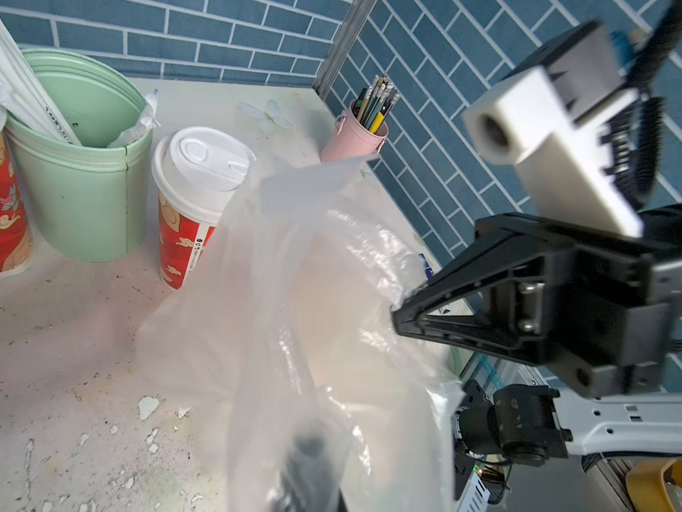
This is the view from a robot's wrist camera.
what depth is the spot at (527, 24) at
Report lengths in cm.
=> Roughly 56.9 centimetres.
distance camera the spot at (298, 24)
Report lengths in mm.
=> It's about 642 millimetres away.
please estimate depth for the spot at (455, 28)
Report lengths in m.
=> It's roughly 0.633 metres from the lens.
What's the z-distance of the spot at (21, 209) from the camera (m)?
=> The depth is 0.219 metres.
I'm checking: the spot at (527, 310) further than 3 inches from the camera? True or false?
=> True
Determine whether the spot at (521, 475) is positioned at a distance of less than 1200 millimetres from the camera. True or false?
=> True
